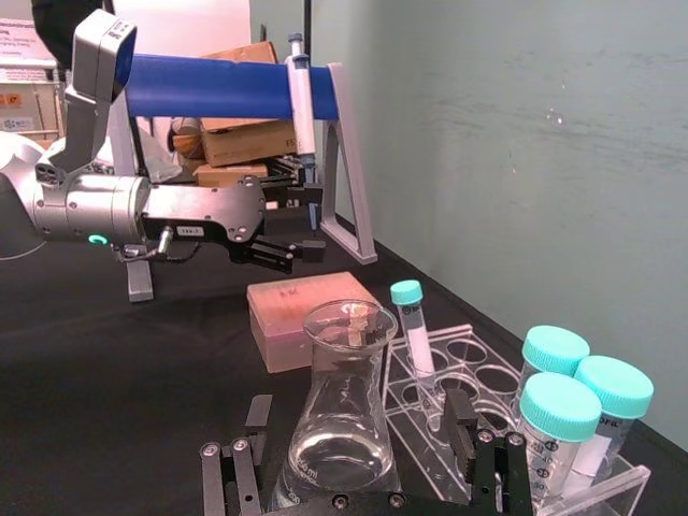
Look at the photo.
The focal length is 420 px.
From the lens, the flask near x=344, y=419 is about 0.209 m away.
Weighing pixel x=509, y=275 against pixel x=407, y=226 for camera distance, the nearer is pixel x=509, y=275.
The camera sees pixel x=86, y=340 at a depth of 0.425 m.
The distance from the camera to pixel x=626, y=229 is 0.691 m.
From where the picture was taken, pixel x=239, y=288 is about 0.536 m away.
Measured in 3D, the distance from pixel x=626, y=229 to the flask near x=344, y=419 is 0.683 m.
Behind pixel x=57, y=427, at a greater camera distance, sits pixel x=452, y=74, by 0.676 m.
